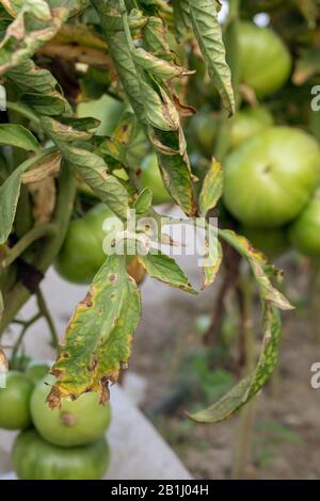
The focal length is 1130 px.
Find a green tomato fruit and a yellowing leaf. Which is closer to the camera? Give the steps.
Green tomato fruit: pixel (58, 459), depth ~ 82.0 cm
Yellowing leaf: pixel (98, 335), depth ~ 59.5 cm
Compare the depths: 59.5 < 82.0
Closer to the camera: yellowing leaf
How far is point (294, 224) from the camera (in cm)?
104.9
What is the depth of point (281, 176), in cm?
101.2
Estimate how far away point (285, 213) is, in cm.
102.2
